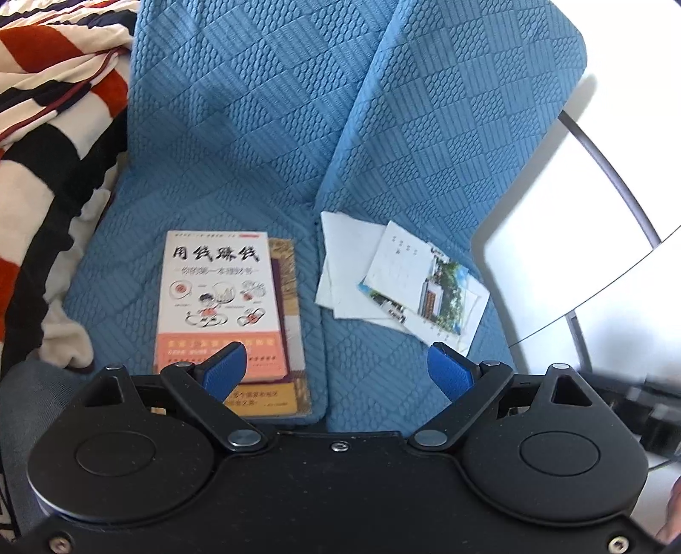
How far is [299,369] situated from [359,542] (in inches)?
15.07

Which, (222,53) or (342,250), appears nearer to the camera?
(222,53)

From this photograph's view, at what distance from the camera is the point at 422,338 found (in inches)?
20.34

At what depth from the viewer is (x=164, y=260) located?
1.332 feet

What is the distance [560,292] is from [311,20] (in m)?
0.689

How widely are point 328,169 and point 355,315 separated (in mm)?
263

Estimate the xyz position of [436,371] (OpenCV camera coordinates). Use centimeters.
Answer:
(4.1, 4.1, 12.5)

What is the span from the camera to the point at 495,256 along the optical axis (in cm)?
74.6

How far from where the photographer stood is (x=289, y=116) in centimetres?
48.5

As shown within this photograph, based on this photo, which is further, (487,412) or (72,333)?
(72,333)

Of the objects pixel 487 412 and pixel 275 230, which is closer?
pixel 487 412

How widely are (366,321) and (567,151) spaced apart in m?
0.591

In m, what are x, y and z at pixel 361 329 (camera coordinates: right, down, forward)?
(0.037, 0.084, 0.477)

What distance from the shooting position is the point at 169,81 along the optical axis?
394mm

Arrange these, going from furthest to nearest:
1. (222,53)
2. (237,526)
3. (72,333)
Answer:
(222,53), (72,333), (237,526)

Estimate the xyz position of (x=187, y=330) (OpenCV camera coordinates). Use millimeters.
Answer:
(-190, 71, 367)

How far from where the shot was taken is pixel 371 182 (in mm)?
555

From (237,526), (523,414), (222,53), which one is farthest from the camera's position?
(222,53)

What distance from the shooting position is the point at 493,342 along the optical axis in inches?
22.43

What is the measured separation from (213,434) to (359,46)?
50.1 cm

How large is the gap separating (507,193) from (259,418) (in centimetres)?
74.9

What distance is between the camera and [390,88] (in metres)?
0.414

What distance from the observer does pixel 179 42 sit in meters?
0.346
